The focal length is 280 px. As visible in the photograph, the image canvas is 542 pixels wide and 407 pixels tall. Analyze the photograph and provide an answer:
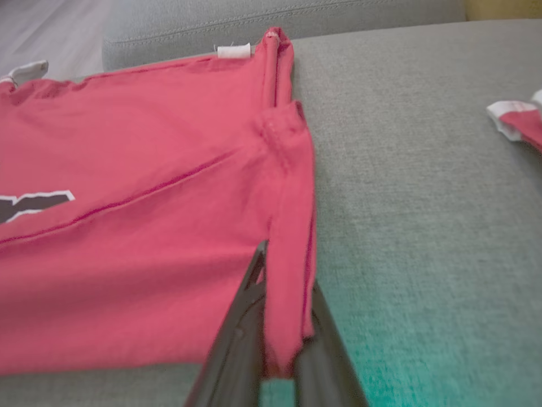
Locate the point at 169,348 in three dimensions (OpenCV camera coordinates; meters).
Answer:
(-0.037, 0.052, 0.097)

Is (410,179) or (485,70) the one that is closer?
(410,179)

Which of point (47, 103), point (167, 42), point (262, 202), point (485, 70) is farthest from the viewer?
point (167, 42)

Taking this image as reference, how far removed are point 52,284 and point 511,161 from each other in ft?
0.715

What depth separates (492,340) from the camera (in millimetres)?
92

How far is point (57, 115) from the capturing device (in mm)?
206

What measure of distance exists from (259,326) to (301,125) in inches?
4.06

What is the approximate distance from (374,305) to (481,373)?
41mm

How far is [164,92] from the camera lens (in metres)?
0.208

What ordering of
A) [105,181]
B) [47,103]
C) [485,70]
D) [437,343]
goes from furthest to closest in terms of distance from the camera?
[47,103] → [485,70] → [105,181] → [437,343]

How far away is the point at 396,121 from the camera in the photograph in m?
0.161

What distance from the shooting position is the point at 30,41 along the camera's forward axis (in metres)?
1.371

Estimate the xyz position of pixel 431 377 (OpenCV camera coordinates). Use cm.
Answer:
(5.5, 5.9, 8.8)

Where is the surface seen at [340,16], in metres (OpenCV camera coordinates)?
(0.092, -0.248, 0.383)

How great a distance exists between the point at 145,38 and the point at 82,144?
0.966 ft

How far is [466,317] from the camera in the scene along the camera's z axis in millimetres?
97

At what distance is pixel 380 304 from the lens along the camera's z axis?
10.3cm

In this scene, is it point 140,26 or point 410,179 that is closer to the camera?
point 410,179

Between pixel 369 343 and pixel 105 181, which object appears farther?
pixel 105 181

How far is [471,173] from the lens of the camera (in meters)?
0.134

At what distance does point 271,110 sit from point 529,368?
15.4cm

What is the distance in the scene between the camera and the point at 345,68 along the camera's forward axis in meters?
0.207

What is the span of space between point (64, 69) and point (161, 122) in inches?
51.46
